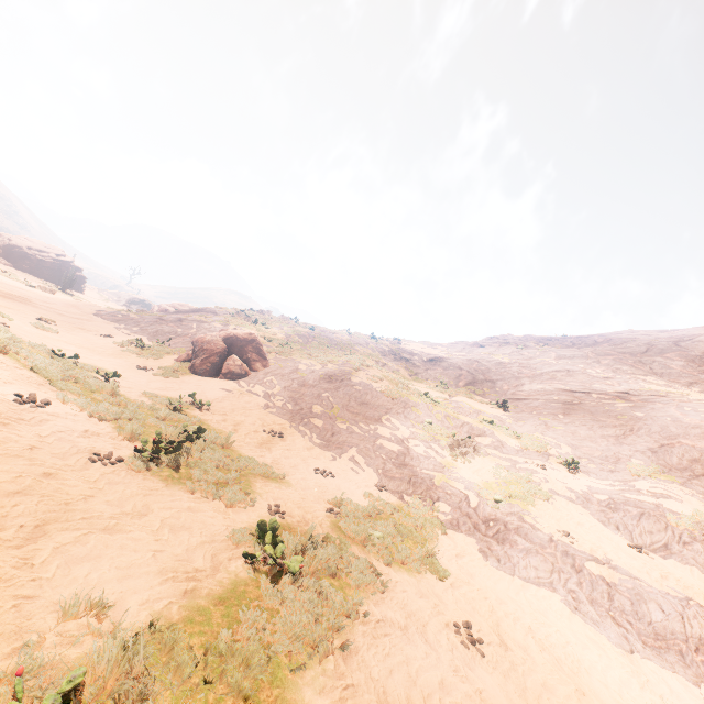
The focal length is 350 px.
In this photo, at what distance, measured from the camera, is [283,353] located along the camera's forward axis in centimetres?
2086

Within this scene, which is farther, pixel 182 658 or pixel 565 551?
pixel 565 551

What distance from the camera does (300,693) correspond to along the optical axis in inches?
128

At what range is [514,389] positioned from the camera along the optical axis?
78.4 ft

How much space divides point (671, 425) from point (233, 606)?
744 inches

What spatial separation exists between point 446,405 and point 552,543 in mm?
10271

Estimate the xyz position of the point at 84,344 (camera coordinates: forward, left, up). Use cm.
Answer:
(1528, 1163, 31)

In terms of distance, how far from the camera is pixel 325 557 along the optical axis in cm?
566

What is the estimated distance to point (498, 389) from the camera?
2431cm

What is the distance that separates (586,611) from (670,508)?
5.83 meters

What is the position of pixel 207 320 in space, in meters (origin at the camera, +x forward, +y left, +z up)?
(24.78, 10.18, 2.21)

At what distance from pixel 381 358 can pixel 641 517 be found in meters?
18.5

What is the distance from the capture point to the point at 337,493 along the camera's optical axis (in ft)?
30.6

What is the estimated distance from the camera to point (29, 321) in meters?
15.2

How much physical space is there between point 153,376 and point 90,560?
1164 cm

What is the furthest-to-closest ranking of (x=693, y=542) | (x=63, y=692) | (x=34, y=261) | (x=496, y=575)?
1. (x=34, y=261)
2. (x=693, y=542)
3. (x=496, y=575)
4. (x=63, y=692)

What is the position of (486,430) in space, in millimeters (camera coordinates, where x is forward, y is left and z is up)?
(15148, -5799, -3385)

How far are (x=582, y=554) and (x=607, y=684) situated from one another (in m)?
3.08

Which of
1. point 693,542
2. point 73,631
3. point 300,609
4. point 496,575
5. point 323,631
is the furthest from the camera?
point 693,542

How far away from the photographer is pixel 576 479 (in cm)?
1241

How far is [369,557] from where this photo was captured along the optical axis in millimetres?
6633

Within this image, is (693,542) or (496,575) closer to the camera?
(496,575)

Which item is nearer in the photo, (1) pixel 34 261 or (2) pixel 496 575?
(2) pixel 496 575
